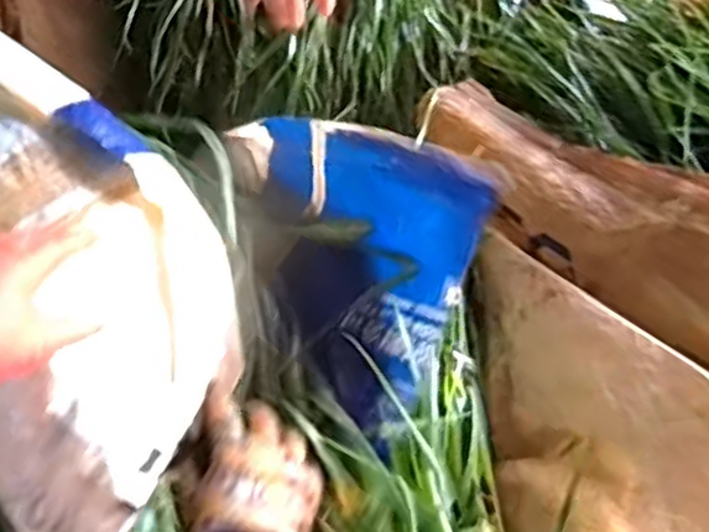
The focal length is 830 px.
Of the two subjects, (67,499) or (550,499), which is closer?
(67,499)

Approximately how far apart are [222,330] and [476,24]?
553 mm

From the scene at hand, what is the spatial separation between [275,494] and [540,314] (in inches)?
10.68

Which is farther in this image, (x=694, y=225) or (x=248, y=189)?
(x=248, y=189)

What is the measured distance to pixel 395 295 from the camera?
0.666 metres

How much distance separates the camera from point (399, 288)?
2.186ft

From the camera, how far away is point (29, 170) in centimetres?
62.9

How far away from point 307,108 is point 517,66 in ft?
0.783

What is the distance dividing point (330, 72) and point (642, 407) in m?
0.476

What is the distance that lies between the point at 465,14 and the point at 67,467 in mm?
723

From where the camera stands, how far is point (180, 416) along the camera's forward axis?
58.0cm

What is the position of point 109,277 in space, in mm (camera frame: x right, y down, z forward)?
(-172, 8, 577)

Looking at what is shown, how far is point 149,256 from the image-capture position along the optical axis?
61.9 cm

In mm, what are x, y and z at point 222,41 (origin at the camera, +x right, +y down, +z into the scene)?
(-149, -253, 908)

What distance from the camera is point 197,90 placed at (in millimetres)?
919

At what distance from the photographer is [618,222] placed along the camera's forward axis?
0.715 m

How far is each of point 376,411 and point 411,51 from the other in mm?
484

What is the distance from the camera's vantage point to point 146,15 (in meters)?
0.923

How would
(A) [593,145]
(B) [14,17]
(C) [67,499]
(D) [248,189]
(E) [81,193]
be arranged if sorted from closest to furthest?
(C) [67,499]
(E) [81,193]
(A) [593,145]
(D) [248,189]
(B) [14,17]

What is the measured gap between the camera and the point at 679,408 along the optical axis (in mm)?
617

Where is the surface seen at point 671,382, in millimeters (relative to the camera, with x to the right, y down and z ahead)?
(228, 82, 625)

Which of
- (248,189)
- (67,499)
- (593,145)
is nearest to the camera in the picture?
(67,499)
